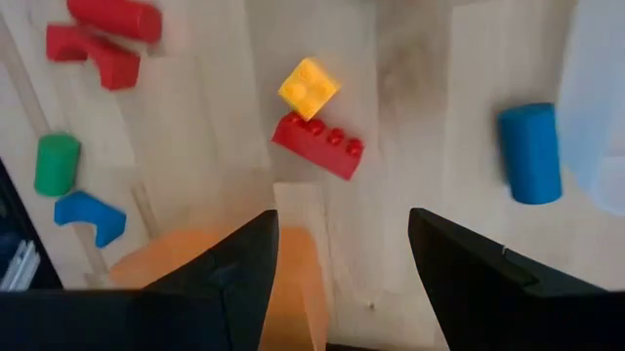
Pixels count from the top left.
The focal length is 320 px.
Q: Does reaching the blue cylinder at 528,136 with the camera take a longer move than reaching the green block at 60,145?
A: no
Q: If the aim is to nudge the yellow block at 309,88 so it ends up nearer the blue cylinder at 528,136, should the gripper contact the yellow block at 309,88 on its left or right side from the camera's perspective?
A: left
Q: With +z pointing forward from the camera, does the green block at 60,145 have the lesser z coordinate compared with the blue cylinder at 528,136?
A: no
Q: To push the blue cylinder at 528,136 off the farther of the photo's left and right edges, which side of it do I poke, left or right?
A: right
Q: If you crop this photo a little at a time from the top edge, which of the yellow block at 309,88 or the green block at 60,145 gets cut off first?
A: the yellow block
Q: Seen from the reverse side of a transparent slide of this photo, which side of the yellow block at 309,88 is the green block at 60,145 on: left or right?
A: right
